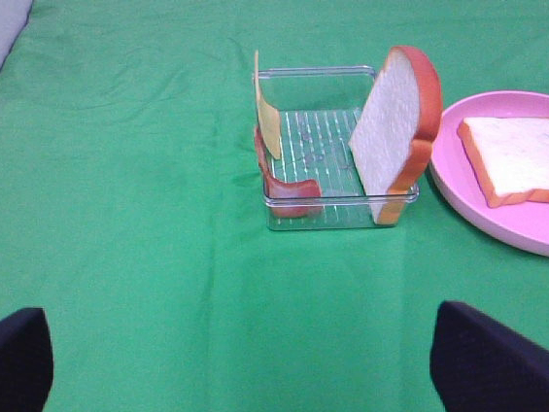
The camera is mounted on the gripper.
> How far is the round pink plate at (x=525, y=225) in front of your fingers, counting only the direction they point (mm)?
303 millimeters
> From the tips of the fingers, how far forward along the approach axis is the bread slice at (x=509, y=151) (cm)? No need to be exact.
35 centimeters
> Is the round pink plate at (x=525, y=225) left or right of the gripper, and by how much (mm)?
right: 264 millimeters
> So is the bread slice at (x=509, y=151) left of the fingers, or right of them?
right
